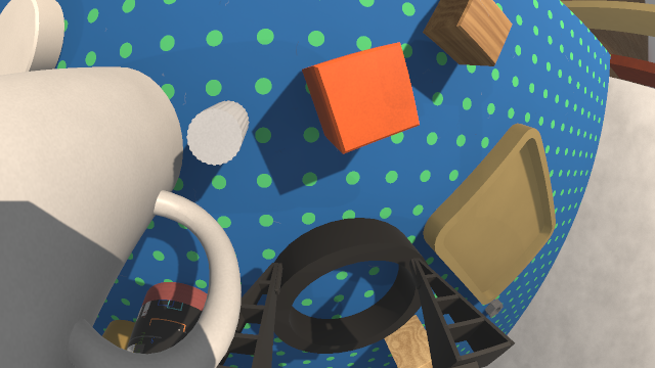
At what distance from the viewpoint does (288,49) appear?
0.098 meters

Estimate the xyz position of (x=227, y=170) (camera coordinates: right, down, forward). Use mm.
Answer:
(-46, -6, 112)

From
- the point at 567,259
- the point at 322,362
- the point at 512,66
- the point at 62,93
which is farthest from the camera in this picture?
the point at 567,259

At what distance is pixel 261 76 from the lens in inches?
3.93

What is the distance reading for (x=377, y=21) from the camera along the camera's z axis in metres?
0.100

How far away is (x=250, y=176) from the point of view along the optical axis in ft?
0.380

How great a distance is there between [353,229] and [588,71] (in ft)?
0.909

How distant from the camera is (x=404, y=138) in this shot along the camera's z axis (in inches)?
4.96

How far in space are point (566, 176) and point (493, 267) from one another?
12.4cm

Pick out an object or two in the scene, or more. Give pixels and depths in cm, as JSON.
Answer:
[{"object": "nut", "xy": [493, 307], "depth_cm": 22.3}, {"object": "tray", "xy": [496, 216], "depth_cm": 16.5}, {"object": "cap", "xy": [218, 132], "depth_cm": 7.6}, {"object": "block", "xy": [362, 96], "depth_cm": 8.1}, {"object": "mug", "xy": [94, 217], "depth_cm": 3.9}, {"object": "cube", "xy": [469, 31], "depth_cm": 8.2}]

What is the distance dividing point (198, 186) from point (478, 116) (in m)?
0.157

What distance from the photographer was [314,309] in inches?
6.34

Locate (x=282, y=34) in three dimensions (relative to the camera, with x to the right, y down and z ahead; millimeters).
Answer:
(-19, -63, 94)

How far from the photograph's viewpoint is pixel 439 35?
0.097 meters

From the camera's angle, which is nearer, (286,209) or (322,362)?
(286,209)

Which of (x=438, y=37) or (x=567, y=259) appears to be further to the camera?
(x=567, y=259)

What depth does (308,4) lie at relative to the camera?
9.1cm

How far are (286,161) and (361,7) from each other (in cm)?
7.9
